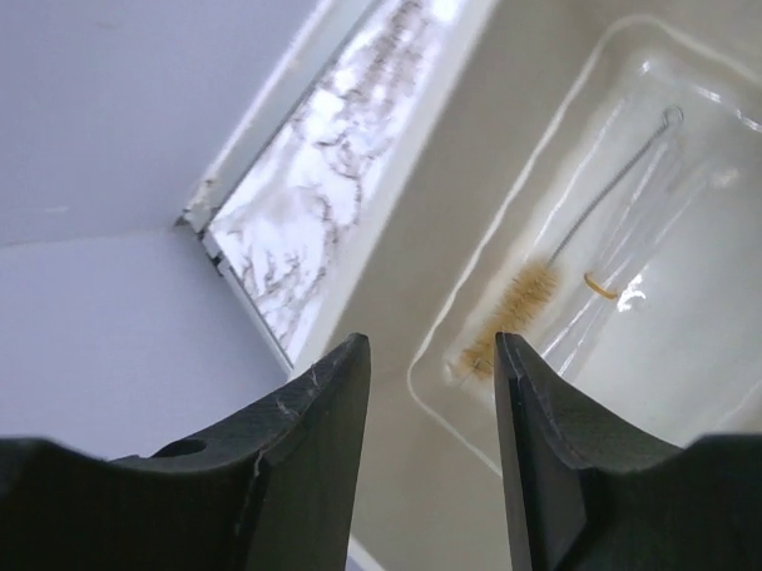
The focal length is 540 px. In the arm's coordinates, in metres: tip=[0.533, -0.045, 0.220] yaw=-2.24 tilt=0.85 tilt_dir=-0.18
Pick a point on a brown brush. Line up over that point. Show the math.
Brown brush: at (532, 288)
Spot straight below the gripper: (603, 266)
Error right in the picture ≈ -0.045 m
Error up in the picture ≈ -0.016 m
Picture right, in the arm's axes = (cos(yaw), sin(yaw)) = (cos(-2.24), sin(-2.24)) = (-0.620, -0.784)
Picture up, in the arm's axes = (-sin(yaw), cos(yaw)) = (0.784, -0.620)
Move = error right × picture right + error up × picture up = -0.045 × (-0.620, -0.784) + (-0.016) × (0.784, -0.620) = (0.015, 0.045) m
Goal = tip + move = (0.533, -0.045) + (0.015, 0.045) = (0.548, 0.000) m
Distance to move = √(0.015² + 0.045²) = 0.047 m
Lined up already (within 0.02 m)? 0.047 ≥ 0.02, so no
